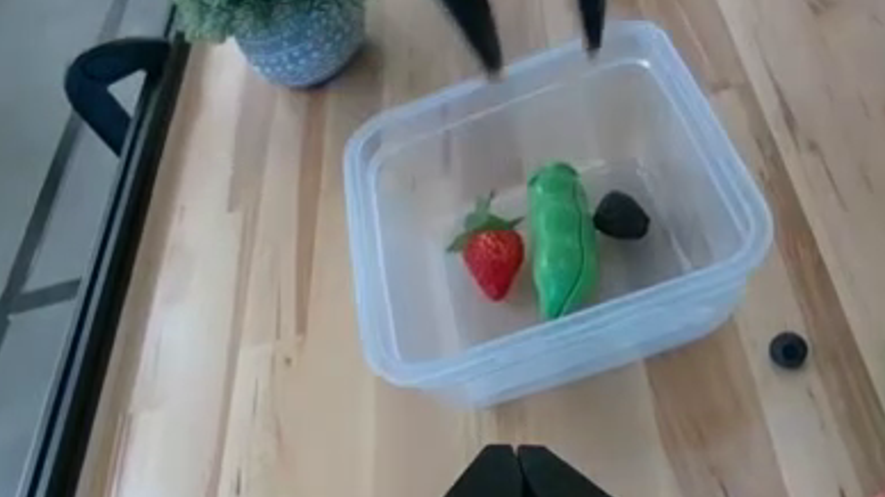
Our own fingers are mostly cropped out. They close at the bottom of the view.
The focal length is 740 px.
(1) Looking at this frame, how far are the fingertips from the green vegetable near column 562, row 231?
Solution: Approx. 257 mm
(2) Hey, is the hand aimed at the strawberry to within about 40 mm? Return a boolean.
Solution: True
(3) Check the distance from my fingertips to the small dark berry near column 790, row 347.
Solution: Approx. 237 mm
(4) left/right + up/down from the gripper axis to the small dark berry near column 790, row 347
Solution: 127 mm to the right / 46 mm down
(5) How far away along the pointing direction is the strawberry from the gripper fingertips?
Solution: Approx. 265 mm
